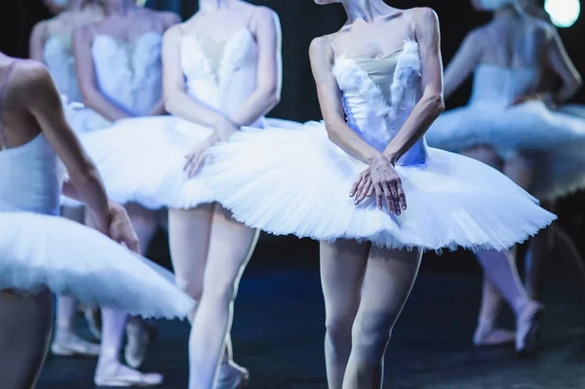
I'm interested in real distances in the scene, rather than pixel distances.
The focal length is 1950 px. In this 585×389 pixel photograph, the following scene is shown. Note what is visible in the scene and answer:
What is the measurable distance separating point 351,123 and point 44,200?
5.83 ft

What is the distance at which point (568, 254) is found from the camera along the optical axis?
9.27m

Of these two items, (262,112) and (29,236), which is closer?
(29,236)

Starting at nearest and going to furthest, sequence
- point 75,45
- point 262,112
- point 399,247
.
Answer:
point 399,247 < point 262,112 < point 75,45

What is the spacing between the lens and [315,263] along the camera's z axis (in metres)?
15.2

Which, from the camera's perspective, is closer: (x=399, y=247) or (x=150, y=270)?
(x=150, y=270)

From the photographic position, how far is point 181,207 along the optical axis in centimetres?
670

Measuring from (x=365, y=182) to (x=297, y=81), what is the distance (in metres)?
7.97

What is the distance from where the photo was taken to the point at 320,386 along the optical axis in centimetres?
774

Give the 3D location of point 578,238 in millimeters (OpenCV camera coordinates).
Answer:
(2098, 322, 14281)

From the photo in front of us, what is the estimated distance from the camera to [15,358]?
3789 mm

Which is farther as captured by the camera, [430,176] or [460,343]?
[460,343]

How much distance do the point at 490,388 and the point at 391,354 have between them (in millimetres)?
1337

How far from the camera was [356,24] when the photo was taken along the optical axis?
5.75 metres

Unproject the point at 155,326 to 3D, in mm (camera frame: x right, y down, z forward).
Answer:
(-688, 661, 9781)

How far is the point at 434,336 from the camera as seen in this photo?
9797mm

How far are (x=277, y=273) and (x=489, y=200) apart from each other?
354 inches

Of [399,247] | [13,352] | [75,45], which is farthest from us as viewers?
[75,45]

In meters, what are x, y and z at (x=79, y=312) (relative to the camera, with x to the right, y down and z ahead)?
(-1.21, 0.67, 11.08)

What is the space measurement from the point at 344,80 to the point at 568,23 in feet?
26.7

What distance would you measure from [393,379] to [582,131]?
6.58 ft

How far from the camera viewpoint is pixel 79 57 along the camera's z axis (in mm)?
8359

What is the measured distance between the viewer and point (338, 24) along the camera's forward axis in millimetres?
12586
